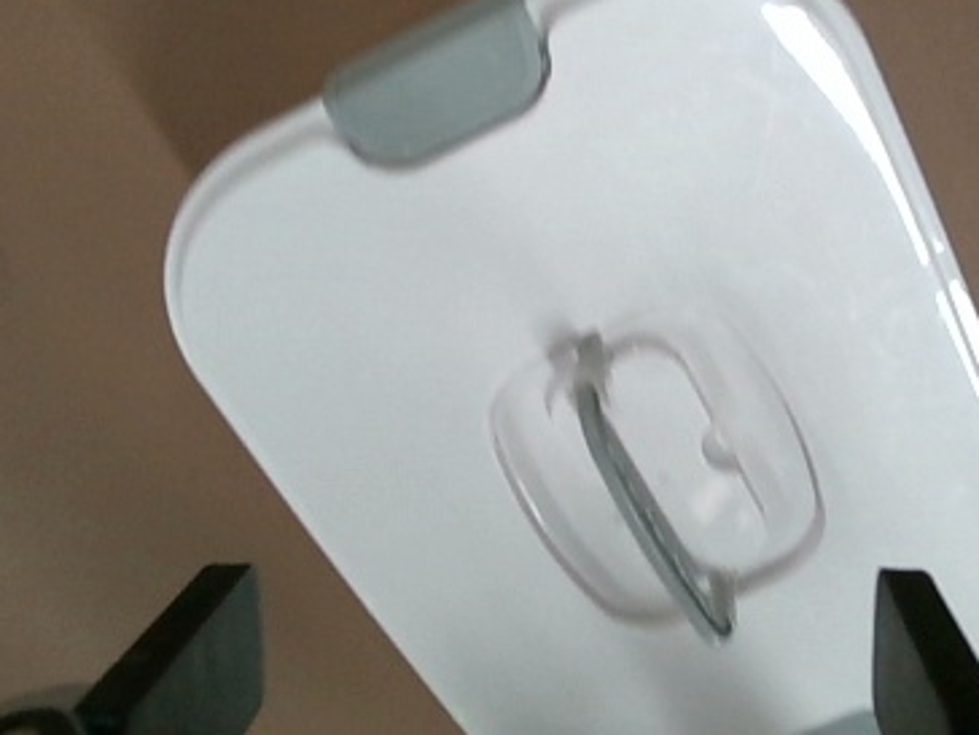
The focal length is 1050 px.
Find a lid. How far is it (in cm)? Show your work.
Pixel: (437, 386)
Edge pixels: (337, 566), (950, 252)
Span in the image = √((950 − 337)² + (566 − 252)²) = 689 px
Actual span ≈ 23.6 cm
Distance from the camera = focal length × actual span ÷ span in the image = 1050 × 23.6 ÷ 689 = 36.0 cm
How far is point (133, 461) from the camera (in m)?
0.513
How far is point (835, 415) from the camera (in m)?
0.360
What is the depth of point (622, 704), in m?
0.399
